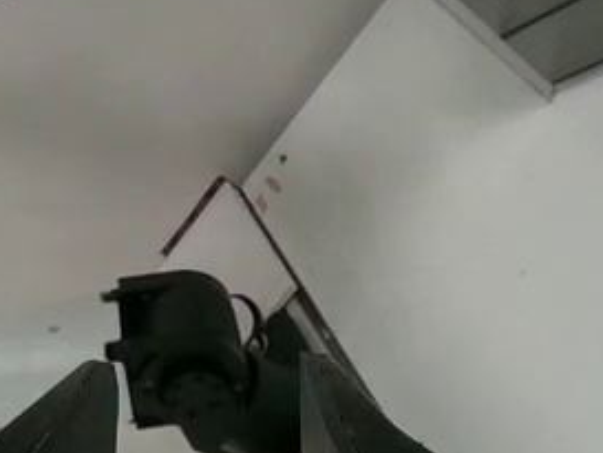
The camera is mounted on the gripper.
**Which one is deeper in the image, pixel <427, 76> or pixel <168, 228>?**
Pixel <168, 228>.

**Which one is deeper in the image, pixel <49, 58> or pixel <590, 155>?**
Pixel <49, 58>.

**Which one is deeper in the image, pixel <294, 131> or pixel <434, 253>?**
Pixel <294, 131>.

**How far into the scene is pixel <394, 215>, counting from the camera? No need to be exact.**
60 centimetres.

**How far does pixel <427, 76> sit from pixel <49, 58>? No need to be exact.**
30 centimetres.

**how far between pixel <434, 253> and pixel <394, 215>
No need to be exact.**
6 centimetres.

